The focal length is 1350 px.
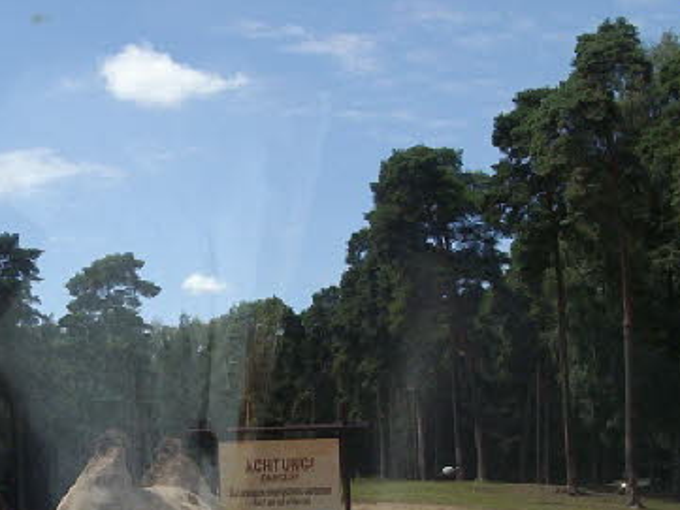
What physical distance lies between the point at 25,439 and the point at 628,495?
1463 inches

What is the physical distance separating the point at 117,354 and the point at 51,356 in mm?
7177

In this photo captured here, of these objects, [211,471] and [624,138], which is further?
[624,138]

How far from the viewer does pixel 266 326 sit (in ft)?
207

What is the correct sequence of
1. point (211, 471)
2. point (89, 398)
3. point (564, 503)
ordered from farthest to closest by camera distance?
point (89, 398) > point (564, 503) > point (211, 471)

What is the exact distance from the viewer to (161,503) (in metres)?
9.80

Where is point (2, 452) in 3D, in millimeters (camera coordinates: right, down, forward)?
(-19577, 11476, 76805)

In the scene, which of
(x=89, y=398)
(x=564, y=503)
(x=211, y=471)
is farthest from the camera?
(x=89, y=398)

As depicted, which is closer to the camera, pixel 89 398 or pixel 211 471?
pixel 211 471

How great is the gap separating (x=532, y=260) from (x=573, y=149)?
7440 millimetres

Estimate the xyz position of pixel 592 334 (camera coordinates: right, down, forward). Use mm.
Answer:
(13607, 4360, 75248)

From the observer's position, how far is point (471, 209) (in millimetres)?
73687

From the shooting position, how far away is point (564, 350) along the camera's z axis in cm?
6236

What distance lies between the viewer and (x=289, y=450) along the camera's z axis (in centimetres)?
2507

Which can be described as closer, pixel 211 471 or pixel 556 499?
pixel 211 471

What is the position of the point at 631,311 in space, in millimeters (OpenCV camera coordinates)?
(11489, 2295, 55162)

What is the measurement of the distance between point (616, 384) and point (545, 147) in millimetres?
27198

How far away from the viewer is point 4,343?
77325mm

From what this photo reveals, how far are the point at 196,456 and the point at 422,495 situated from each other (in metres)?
43.7

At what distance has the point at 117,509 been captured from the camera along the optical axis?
9.46 m

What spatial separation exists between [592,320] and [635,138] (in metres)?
18.9

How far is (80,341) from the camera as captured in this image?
75.9m

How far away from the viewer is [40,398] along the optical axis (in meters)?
77.5
